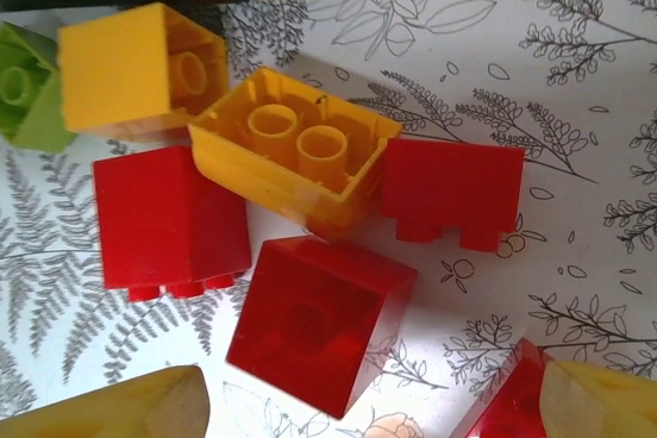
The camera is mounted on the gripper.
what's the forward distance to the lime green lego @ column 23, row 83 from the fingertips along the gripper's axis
9.8 centimeters in the pointing direction.
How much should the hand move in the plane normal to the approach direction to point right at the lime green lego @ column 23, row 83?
You'd move 12.3 centimeters left and 4.3 centimeters up.
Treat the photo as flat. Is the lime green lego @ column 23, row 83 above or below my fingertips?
The lime green lego @ column 23, row 83 appears above the fingertips in the photo.
